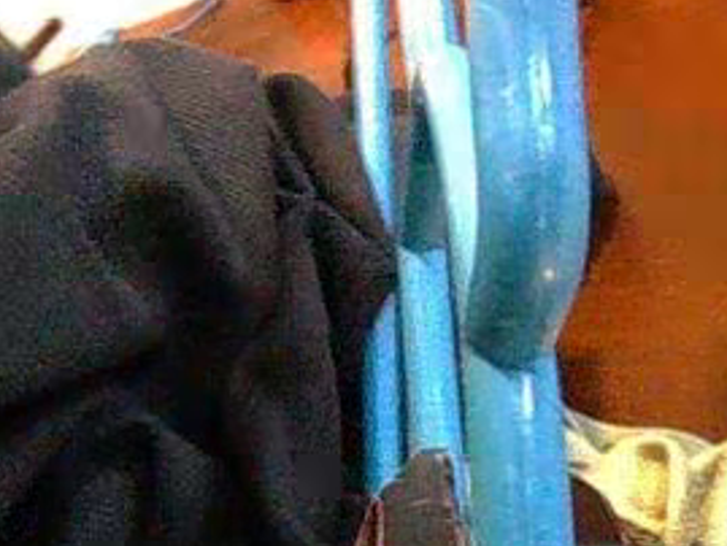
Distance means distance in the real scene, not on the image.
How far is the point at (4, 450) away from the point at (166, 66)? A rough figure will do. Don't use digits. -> five centimetres
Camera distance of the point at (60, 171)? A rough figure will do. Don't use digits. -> eleven centimetres
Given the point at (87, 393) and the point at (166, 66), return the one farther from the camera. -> the point at (166, 66)
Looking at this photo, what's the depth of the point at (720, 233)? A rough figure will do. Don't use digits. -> thirty-three centimetres
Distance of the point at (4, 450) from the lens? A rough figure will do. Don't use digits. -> ten centimetres
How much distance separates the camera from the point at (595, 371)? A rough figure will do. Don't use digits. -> thirty-two centimetres
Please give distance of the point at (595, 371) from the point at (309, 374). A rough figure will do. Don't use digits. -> twenty-one centimetres
